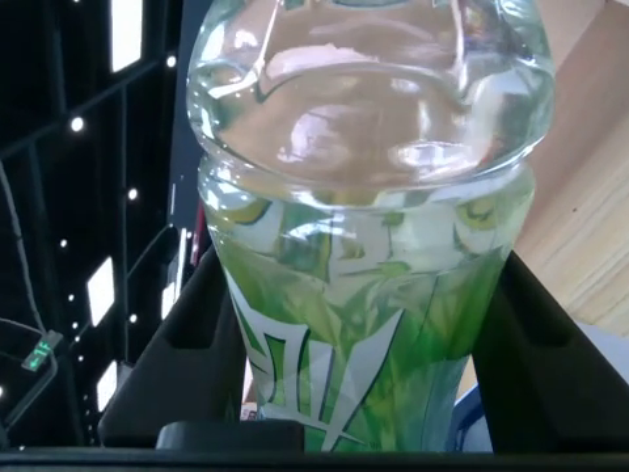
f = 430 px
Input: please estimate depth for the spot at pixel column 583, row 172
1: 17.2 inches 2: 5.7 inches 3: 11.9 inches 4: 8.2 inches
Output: 3
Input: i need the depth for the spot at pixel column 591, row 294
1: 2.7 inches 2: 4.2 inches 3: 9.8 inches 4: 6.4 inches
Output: 3
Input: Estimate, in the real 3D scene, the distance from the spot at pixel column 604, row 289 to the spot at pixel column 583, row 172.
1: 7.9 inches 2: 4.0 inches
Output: 2
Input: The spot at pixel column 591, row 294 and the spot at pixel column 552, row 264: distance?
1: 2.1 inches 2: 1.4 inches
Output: 1
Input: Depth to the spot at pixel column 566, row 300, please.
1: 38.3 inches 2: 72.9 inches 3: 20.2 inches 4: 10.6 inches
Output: 4
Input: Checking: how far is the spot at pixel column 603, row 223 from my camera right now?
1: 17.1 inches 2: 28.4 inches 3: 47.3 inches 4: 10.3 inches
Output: 4
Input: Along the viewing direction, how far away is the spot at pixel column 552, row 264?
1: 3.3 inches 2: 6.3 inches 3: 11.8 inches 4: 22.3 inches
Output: 3
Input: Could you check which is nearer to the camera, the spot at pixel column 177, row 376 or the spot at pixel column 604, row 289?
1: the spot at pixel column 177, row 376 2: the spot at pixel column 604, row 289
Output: 1
